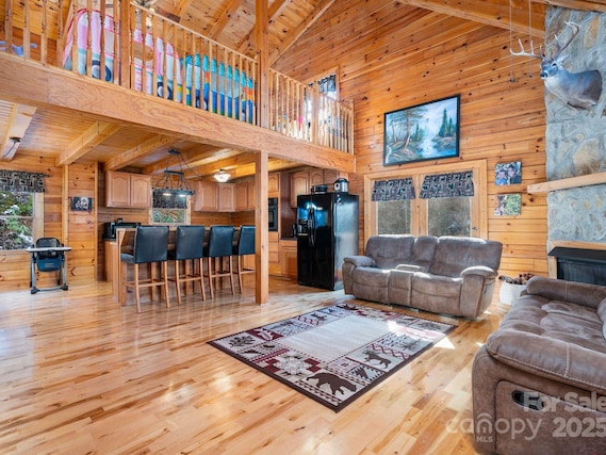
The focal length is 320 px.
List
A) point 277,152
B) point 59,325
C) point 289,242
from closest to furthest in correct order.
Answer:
1. point 59,325
2. point 277,152
3. point 289,242

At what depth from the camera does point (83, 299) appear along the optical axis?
4.57m

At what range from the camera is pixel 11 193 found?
5.59 m

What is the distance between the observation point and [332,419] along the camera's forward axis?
1788 millimetres

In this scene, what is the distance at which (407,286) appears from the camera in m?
4.07

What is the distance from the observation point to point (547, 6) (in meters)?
3.70

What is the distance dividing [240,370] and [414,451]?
1.29 m

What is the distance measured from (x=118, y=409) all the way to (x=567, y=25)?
204 inches

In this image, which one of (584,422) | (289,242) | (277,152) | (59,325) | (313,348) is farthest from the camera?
(289,242)

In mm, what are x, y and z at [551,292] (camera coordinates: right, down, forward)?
(2112, 554, 2771)

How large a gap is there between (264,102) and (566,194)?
3.70 m

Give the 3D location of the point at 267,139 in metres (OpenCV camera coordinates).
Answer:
(-0.49, -1.22, 4.34)

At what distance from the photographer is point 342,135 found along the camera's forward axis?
584cm

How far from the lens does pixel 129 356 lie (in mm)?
2567

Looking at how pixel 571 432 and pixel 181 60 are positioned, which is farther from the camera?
pixel 181 60

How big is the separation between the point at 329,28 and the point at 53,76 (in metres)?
5.48

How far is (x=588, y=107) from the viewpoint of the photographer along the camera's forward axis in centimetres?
326

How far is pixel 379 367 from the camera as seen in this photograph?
2435 millimetres

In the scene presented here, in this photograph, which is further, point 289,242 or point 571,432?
point 289,242

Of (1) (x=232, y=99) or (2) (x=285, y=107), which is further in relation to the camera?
(2) (x=285, y=107)

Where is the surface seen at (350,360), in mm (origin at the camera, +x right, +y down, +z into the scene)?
(379, 1062, 2539)

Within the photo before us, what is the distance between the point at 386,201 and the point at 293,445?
4.65 meters

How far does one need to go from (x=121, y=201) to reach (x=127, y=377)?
5.28m
